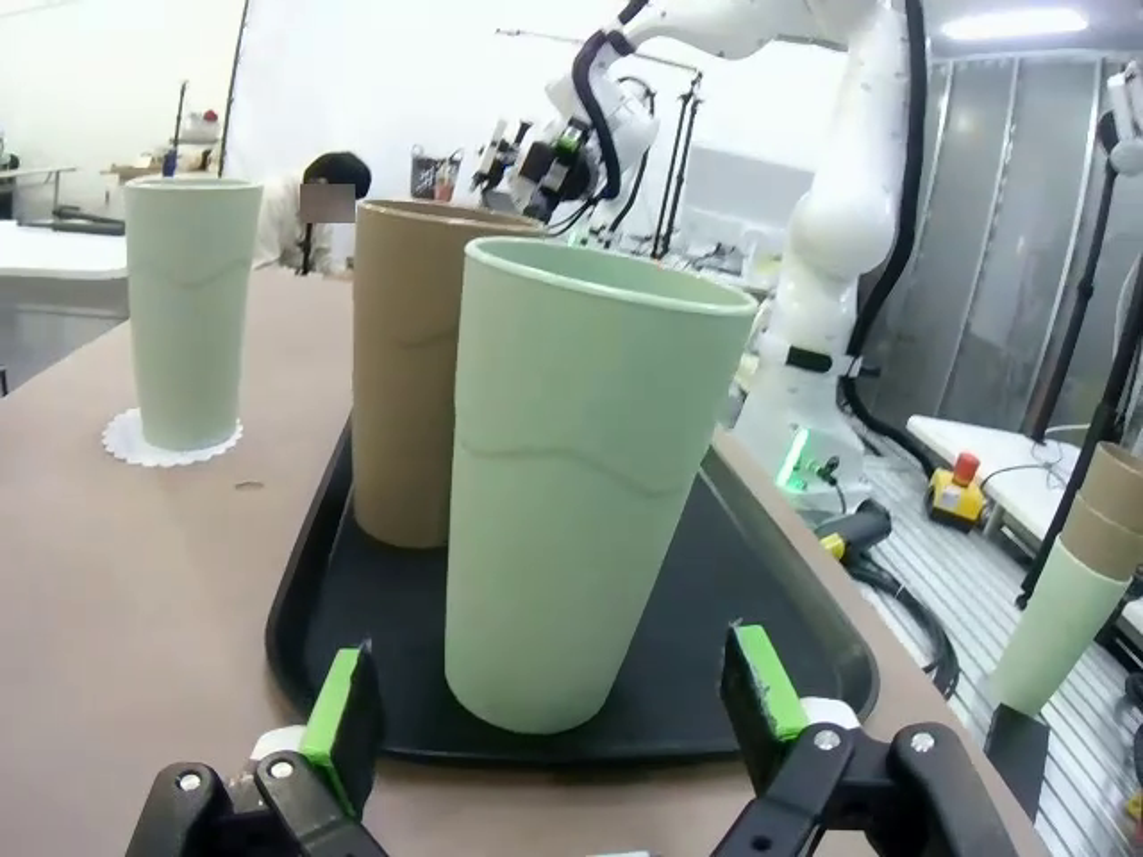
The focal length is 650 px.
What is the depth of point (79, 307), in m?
0.88
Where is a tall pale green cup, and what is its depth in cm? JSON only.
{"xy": [191, 227], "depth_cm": 28.7}
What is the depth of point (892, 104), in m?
0.60
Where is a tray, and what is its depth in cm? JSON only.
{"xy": [350, 588], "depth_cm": 26.3}
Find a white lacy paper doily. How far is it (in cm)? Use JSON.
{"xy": [125, 441], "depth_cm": 34.2}
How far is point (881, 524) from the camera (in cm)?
66.8
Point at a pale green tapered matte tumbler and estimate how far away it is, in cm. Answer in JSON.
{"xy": [597, 357], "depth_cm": 14.4}
